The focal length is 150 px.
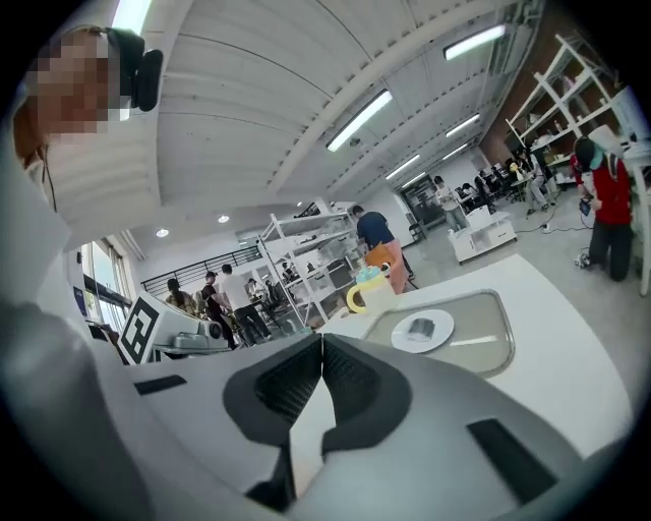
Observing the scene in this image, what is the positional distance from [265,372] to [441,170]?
657.6 centimetres

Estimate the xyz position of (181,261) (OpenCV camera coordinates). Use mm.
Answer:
(-5861, 149, 4970)

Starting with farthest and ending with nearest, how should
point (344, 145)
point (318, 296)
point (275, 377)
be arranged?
point (344, 145) → point (318, 296) → point (275, 377)

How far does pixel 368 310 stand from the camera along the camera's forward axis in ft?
1.82

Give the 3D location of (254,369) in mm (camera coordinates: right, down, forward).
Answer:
(-36, 58, 65)

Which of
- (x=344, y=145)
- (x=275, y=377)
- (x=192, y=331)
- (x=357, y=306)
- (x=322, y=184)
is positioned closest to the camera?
(x=275, y=377)

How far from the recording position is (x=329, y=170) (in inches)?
130.82

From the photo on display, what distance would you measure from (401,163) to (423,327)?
557.2 cm

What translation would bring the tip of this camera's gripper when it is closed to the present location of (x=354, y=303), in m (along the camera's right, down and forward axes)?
(0.122, 0.124, 0.460)

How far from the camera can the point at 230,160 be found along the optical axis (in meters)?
1.77

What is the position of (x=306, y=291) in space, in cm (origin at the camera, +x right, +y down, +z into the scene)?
(-26.2, 50.5, 223.1)

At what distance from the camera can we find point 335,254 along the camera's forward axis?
2.71 meters

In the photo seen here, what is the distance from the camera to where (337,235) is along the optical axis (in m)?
2.73

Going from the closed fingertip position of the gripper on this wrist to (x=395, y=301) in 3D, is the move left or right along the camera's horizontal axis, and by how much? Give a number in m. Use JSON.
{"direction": "right", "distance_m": 0.264}

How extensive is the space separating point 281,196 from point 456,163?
581.1cm

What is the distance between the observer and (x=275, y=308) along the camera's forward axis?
436.9 cm

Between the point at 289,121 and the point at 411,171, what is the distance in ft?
15.88

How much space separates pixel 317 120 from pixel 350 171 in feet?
6.86

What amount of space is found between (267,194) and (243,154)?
42.49 inches

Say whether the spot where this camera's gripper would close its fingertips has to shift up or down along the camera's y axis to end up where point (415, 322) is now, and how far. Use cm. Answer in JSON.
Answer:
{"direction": "down", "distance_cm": 10.8}

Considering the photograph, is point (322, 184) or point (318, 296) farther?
point (322, 184)

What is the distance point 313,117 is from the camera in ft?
5.68

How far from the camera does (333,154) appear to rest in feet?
9.19

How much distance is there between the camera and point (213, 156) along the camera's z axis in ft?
5.04

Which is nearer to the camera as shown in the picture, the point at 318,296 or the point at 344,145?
the point at 318,296

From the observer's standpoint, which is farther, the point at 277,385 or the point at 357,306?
the point at 357,306

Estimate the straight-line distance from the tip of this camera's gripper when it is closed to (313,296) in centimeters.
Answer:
194.0
